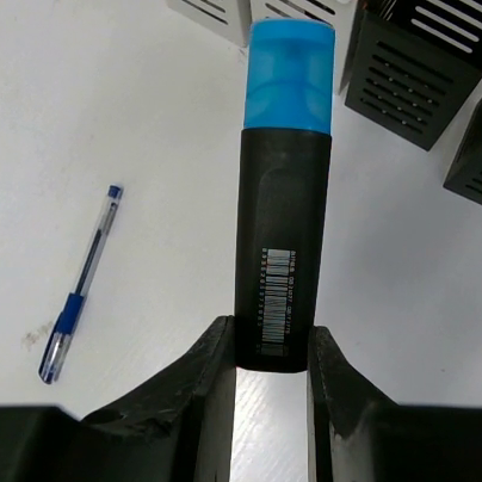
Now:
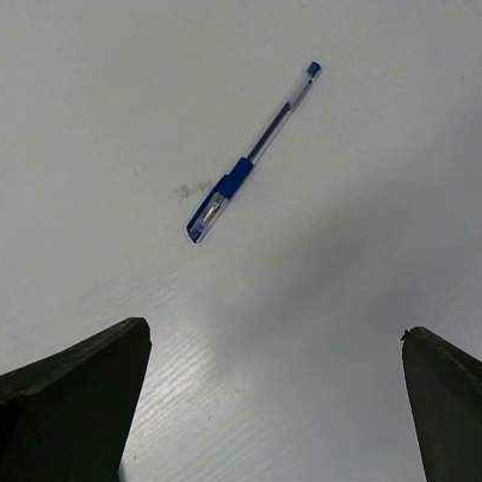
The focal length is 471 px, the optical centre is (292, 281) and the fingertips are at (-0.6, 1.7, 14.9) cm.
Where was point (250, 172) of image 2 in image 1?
[83, 303]
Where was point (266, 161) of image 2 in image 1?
[95, 287]
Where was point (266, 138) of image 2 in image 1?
[88, 269]
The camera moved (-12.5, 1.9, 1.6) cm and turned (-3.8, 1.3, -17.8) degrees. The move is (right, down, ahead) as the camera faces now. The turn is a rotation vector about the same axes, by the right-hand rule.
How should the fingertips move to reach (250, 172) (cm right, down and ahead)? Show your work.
Same point in image 1: (83, 303)
Lens distortion: small
With the camera's turn undone = (83, 303) rotated by (3.8, -1.3, 17.8) degrees = (78, 205)
Parallax in x = 78 − 250 = -172 px
Pixels from centre = 78 − 292 = -214 px
Depth = (focal length × move right − pixels from centre × move ahead) / parallax = (471 × (-12.5) − (-214) × 1.6) / (-172) = (-5887.5 − (-342.4)) / (-172) = -5545.1 / (-172) = 32.2 cm
Right of the camera = (x − centre x) × depth / focal length = (250 − 292) × 32.2 / 471 = -2.9 cm
Down from the camera = (y − centre y) × depth / focal length = (172 − 281) × 32.2 / 471 = -7.5 cm
Offset = (right, down, depth) − fingertips = (-2.9, -7.5, 32.2) − (-0.6, 1.7, 14.9) = (-2.3, -9.2, 17.3) cm
Would the fingertips close on that exact spot? no
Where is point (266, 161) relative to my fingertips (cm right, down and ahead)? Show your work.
Same point in image 1: (95, 287)
Lens distortion: small
With the camera's turn undone = (95, 287) rotated by (3.8, -1.3, 17.8) degrees = (94, 193)
Parallax in x = 94 − 266 = -172 px
Pixels from centre = 94 − 292 = -198 px
Depth = (focal length × move right − pixels from centre × move ahead) / parallax = (471 × (-12.5) − (-198) × 1.6) / (-172) = (-5887.5 − (-316.8)) / (-172) = -5570.7 / (-172) = 32.4 cm
Right of the camera = (x − centre x) × depth / focal length = (266 − 292) × 32.4 / 471 = -1.8 cm
Down from the camera = (y − centre y) × depth / focal length = (161 − 281) × 32.4 / 471 = -8.3 cm
Offset = (right, down, depth) − fingertips = (-1.8, -8.3, 32.4) − (-0.6, 1.7, 14.9) = (-1.2, -10.0, 17.5) cm
Would the fingertips close on that exact spot? no
